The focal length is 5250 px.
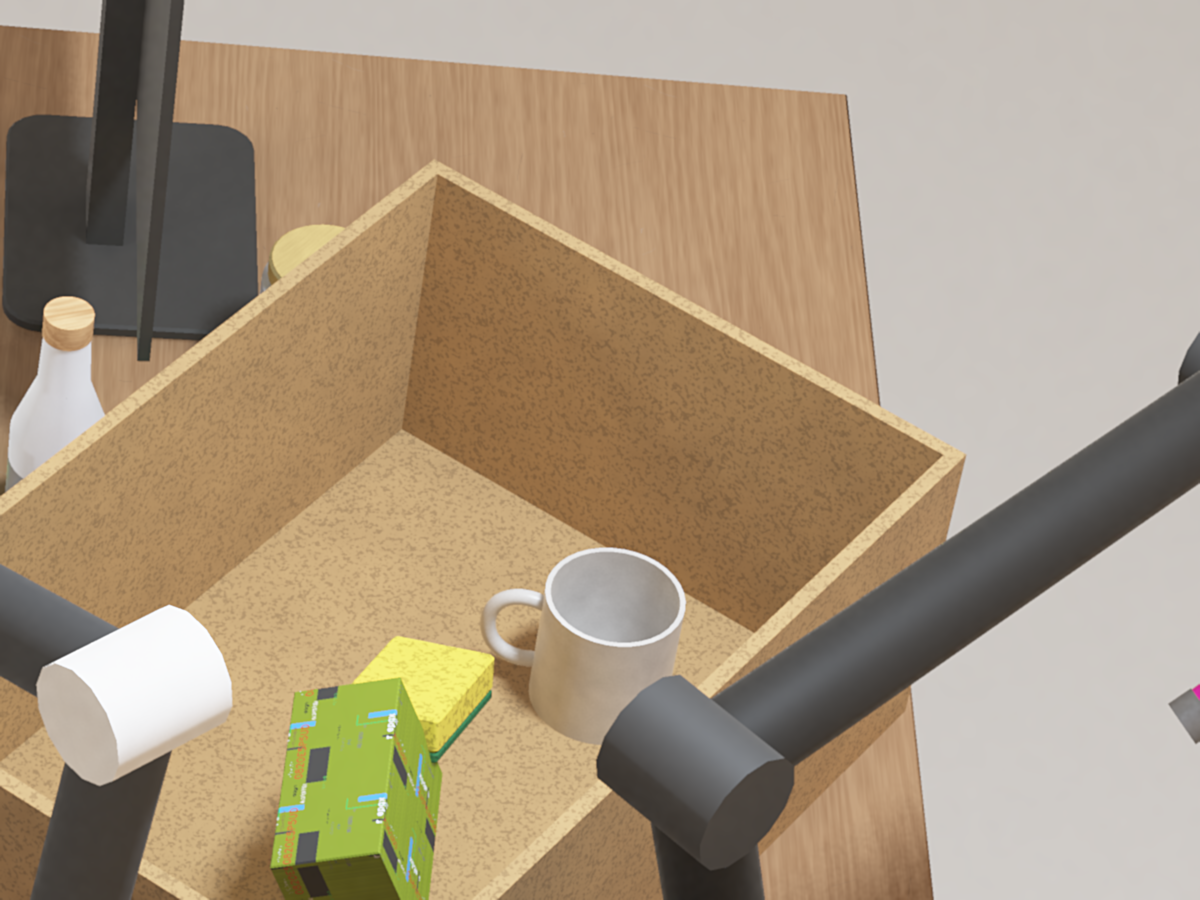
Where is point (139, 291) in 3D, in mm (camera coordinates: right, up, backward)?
(-289, 100, -3295)

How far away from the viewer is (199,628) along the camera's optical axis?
2365mm

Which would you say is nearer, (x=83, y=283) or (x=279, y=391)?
(x=279, y=391)

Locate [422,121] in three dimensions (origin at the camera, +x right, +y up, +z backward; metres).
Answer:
(-0.124, 0.230, -3.679)

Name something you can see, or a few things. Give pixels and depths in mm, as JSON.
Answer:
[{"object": "monitor", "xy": [96, 203], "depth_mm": 3496}]

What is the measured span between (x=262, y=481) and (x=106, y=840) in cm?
89.1

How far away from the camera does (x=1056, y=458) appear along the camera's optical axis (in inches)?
194.24

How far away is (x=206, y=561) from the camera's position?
3277 millimetres

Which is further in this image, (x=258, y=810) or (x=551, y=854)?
(x=258, y=810)

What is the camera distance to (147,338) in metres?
3.269

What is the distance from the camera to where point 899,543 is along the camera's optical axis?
313.2 cm

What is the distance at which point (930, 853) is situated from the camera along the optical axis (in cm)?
453.0

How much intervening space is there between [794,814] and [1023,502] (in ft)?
1.483

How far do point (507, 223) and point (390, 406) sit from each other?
0.612 ft

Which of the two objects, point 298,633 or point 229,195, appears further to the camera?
point 229,195

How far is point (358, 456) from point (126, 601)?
248 millimetres

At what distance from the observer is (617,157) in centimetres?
367.7

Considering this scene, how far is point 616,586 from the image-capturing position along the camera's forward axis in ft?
10.719
